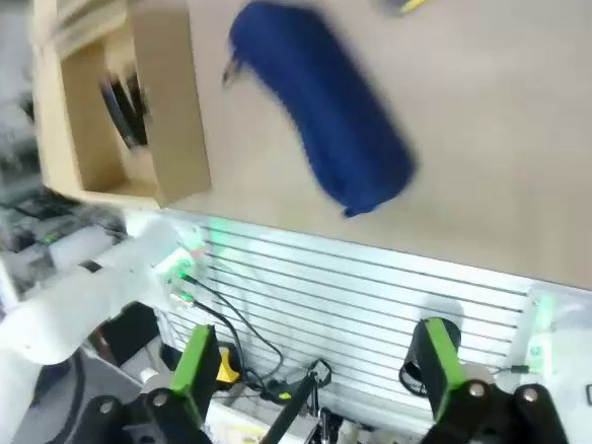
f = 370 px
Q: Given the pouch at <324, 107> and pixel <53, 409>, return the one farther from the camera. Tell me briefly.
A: Pixel <53, 409> is further away.
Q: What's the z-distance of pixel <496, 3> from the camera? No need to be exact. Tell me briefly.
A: Around 23 cm.
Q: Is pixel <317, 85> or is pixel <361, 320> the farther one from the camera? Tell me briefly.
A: My answer is pixel <361, 320>.
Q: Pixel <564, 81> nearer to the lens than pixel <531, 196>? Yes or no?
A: Yes
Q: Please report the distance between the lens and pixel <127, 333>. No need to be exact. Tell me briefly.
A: 195 cm from the camera.
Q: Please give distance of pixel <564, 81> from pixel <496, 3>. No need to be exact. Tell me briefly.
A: Close to 9 cm.
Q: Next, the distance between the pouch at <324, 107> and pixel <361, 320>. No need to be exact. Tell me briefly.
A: Just about 43 cm.
